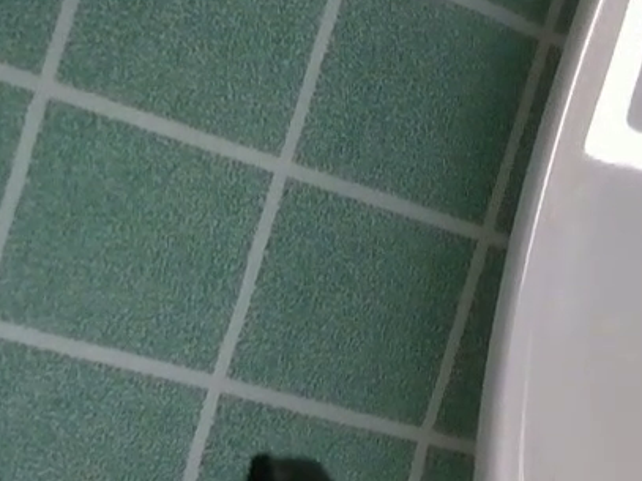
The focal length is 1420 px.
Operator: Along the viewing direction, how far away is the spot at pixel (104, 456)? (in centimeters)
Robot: 24.0
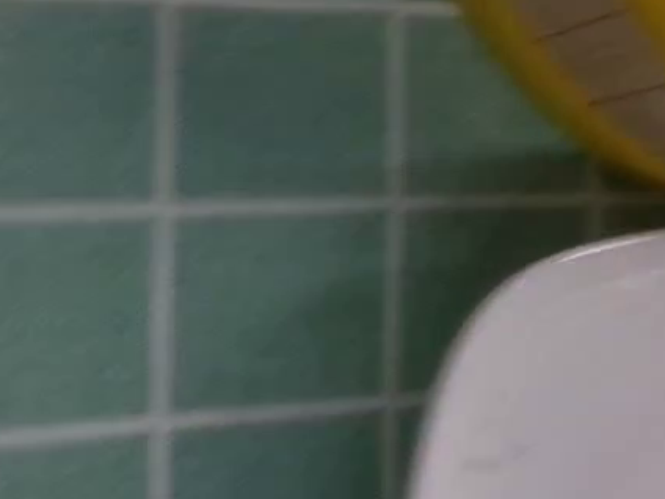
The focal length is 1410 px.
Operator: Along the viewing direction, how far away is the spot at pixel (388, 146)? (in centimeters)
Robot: 29.3
